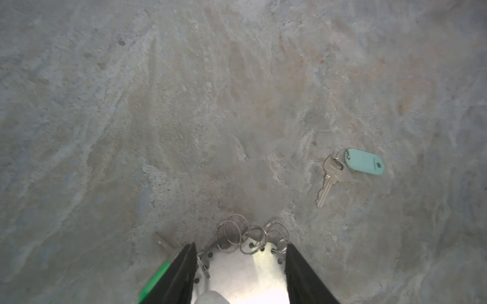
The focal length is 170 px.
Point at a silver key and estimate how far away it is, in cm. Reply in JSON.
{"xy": [332, 166], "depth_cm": 17.5}
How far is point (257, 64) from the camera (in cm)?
17.8
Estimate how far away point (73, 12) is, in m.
0.15
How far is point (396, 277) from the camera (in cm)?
16.9
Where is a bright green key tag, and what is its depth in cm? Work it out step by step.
Pixel: (361, 160)
Opposite edges: (361, 171), (366, 152)
Apparent size = sqrt((366 - 361)**2 + (171 - 152)**2) = 20 px
Physical size ~ 2.1 cm
Distance from the camera = focal length * physical size / apparent size = 170 * 2.1 / 20 = 17.9 cm
